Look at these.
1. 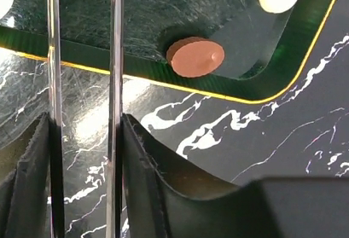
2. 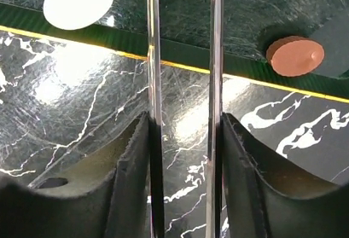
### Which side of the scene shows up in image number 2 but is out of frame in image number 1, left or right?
left

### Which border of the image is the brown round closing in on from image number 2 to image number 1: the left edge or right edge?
left edge

